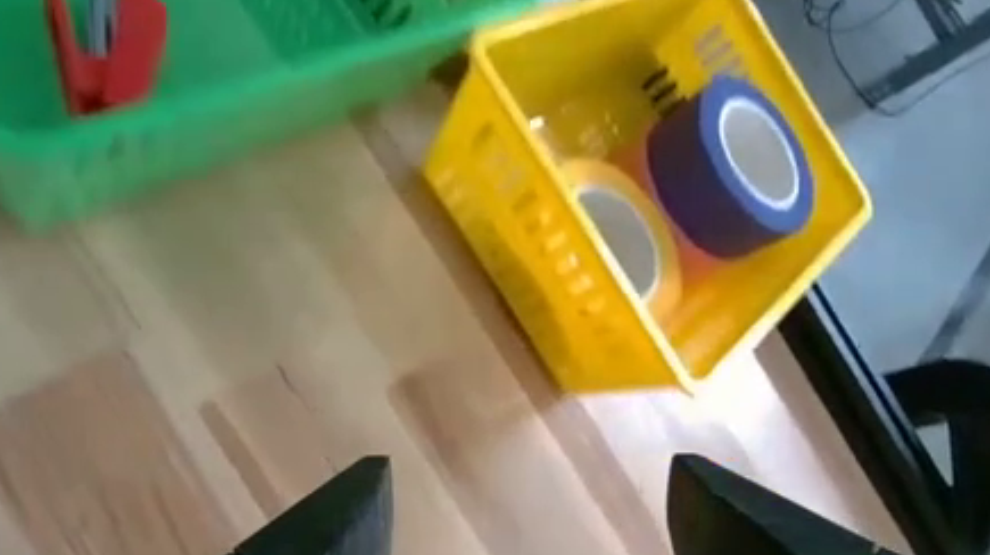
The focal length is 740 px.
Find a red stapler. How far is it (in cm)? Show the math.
Position in the image: (105, 69)
Opposite edges: (52, 45), (168, 19)
Size in the image = sqrt((168 - 52)^2 + (45 - 19)^2) = 119 px
Actual size: about 2.7 cm
Distance from the camera = focal length * actual size / size in the image = 740 * 2.7 / 119 = 16.8 cm
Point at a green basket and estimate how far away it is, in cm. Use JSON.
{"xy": [312, 28], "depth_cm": 22.7}
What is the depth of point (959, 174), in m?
2.861
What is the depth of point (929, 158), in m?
2.749
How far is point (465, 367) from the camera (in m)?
0.226
